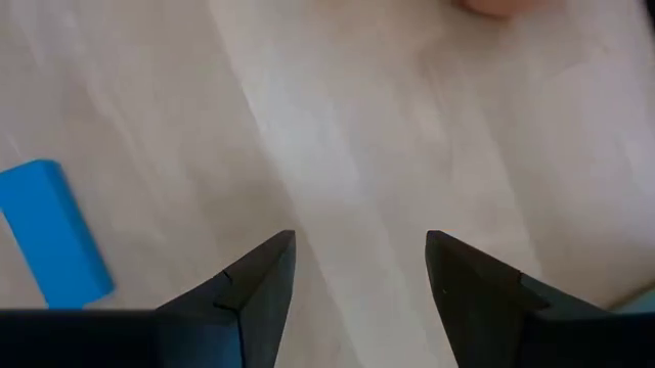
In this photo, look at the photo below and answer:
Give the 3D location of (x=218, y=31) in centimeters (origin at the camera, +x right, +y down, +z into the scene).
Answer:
(-6.4, -8.9, 18.9)

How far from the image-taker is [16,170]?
16.0cm

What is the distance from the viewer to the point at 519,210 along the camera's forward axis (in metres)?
0.225

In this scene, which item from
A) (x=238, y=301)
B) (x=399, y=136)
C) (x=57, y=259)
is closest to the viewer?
(x=238, y=301)

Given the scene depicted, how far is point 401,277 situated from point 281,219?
0.274 ft

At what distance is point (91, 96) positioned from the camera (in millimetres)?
176

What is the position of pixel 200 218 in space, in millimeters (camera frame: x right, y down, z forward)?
(-74, 18, 186)

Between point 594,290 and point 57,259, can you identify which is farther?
point 594,290

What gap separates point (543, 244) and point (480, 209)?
5.6cm

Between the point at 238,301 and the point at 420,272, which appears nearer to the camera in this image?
the point at 238,301

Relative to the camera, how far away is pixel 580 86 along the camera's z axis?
23.5 centimetres

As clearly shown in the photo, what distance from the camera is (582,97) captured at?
236 millimetres

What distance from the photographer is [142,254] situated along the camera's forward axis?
0.590 feet

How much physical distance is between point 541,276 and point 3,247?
32.0 centimetres

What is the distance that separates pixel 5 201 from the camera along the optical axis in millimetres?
159

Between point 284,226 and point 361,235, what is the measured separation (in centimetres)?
4.8

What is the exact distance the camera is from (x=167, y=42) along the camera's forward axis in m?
0.183

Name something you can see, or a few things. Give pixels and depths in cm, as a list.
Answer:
- blue block (50, 239): 16.2 cm
